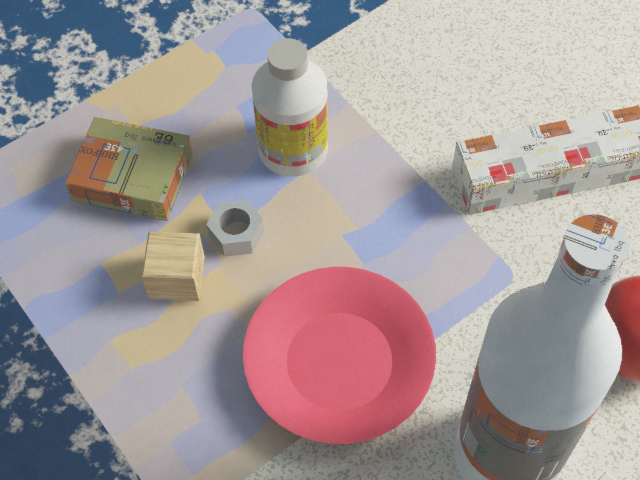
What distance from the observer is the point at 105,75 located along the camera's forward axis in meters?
2.008

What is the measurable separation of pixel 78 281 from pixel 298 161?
0.199 metres

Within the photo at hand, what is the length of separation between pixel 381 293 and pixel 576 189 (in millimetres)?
190

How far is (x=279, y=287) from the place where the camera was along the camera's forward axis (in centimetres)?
79.9

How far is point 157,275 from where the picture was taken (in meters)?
0.785

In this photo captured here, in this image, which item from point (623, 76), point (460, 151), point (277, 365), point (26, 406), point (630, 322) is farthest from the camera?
point (26, 406)

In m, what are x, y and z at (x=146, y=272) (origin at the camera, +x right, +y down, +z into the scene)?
(-0.129, 0.024, 0.786)

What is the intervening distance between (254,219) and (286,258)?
4.0 cm

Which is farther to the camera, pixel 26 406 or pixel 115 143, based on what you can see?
pixel 26 406

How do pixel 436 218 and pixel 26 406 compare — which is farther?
pixel 26 406

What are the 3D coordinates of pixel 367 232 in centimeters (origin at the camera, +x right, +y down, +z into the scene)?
(3.8, -0.6, 84.7)

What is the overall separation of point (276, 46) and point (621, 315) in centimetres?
31.7

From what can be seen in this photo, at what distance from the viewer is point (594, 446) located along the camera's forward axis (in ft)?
2.477

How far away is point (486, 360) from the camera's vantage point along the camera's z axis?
596 mm

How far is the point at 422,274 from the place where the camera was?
82.7 cm

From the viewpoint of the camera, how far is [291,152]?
84.4cm

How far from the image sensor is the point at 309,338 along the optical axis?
0.796 meters
